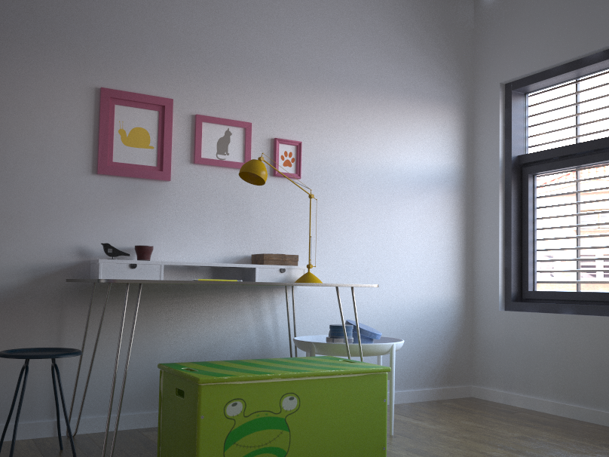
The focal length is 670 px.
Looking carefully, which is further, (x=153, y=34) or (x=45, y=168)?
(x=153, y=34)

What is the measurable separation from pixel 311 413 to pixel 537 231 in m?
2.46

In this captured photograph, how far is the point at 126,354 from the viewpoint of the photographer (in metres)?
3.42

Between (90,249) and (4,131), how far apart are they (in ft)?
2.21

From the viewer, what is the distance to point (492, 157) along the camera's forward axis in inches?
177

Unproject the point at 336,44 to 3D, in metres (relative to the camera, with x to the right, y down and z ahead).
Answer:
(0.20, -1.14, 4.16)

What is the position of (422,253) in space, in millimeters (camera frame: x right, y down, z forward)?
(780, 167, 4381)

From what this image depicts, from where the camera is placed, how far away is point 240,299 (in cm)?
374

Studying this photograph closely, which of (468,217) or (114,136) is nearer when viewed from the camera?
(114,136)

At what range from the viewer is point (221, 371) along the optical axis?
8.13 ft

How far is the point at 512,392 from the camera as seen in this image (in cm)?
419

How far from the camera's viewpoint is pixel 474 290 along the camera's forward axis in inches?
179

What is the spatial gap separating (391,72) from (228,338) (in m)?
2.01

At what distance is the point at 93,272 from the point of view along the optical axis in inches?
130

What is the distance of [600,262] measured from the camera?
3.88 meters

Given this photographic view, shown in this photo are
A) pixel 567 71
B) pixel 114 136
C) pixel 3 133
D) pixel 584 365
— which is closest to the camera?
pixel 3 133

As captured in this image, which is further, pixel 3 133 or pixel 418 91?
pixel 418 91

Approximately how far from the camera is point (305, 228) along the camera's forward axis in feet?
13.0

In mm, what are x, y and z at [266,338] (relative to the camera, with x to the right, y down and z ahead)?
(-216, 629, 3801)

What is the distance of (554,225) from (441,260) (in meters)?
0.76

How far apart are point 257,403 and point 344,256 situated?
1803 mm

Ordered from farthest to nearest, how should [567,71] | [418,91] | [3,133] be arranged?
[418,91]
[567,71]
[3,133]

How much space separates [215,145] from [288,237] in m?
0.67
